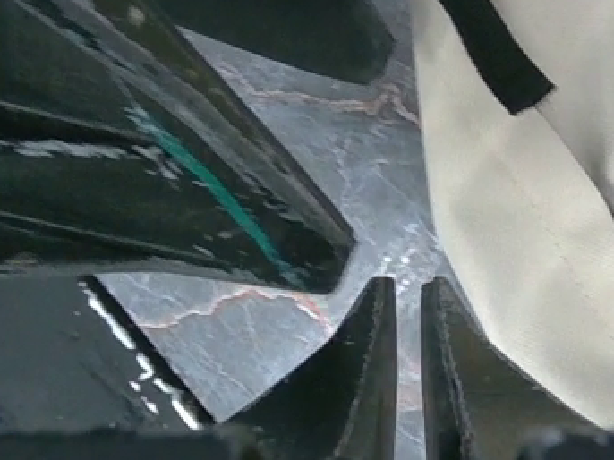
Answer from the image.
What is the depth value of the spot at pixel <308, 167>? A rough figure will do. It's 0.24 m away.
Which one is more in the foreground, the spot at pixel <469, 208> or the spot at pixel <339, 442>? The spot at pixel <339, 442> is closer.
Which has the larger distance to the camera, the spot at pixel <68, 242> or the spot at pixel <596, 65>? I think the spot at pixel <596, 65>.
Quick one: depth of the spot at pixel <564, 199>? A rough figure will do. 0.19 m from the camera.
